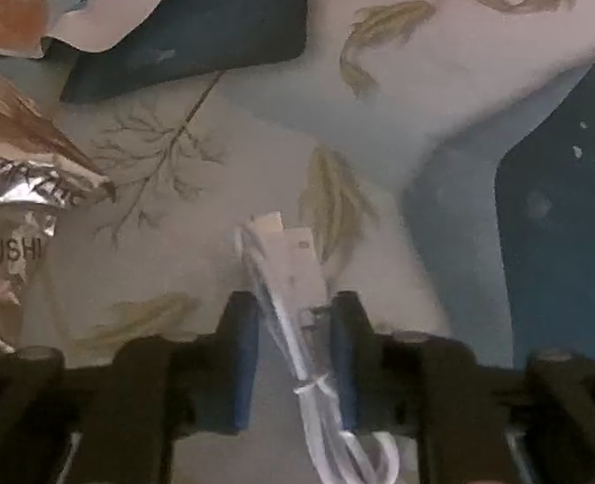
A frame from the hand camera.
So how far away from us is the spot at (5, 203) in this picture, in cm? Approximately 15.7 cm.
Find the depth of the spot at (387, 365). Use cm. Approximately 10.0 cm.
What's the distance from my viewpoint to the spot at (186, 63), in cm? Approximately 21.0 cm.
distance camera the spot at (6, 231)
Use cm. Approximately 16.5 cm.
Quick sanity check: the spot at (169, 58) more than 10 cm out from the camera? Yes.
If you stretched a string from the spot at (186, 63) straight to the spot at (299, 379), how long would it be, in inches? Approximately 4.5 in.
